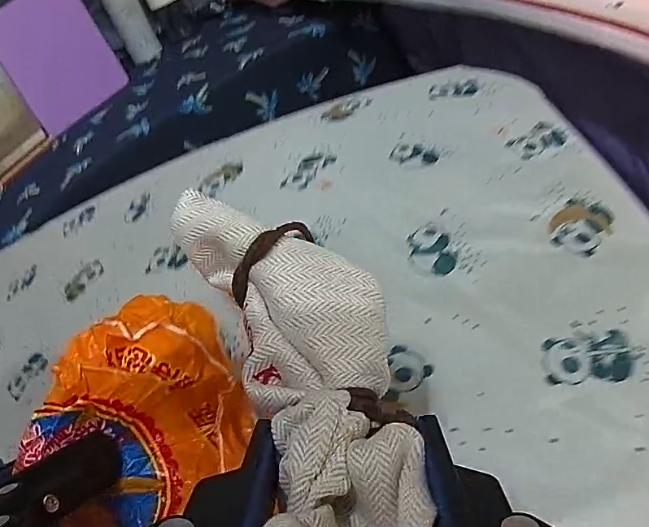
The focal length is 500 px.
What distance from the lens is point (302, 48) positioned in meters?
0.631

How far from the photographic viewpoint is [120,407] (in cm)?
14.5

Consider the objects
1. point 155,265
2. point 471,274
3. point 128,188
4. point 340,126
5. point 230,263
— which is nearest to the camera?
point 230,263

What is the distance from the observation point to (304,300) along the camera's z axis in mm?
121

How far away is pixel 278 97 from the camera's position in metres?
0.644

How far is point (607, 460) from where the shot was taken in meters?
0.136

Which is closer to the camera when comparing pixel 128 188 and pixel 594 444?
pixel 594 444

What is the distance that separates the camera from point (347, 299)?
12.2 centimetres

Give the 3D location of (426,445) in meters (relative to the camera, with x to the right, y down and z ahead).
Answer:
(0.021, 0.037, 0.096)

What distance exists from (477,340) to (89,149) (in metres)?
0.580

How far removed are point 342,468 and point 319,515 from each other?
1.0 centimetres

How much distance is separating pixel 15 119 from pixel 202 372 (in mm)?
822

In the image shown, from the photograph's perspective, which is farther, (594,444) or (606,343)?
(606,343)

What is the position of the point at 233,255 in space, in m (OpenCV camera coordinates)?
(-0.026, -0.003, 0.144)

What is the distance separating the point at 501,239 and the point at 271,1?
0.715 meters

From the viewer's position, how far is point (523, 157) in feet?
0.842

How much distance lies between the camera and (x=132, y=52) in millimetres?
816

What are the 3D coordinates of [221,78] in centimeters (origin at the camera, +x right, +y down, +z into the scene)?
(-13.1, -23.7, 60.3)

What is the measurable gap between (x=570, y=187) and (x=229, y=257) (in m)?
0.176

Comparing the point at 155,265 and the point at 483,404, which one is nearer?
the point at 483,404

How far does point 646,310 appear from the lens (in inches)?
6.64

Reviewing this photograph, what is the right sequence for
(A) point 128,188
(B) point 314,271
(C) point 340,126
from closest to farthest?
(B) point 314,271 → (C) point 340,126 → (A) point 128,188

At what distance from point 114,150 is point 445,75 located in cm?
39.7
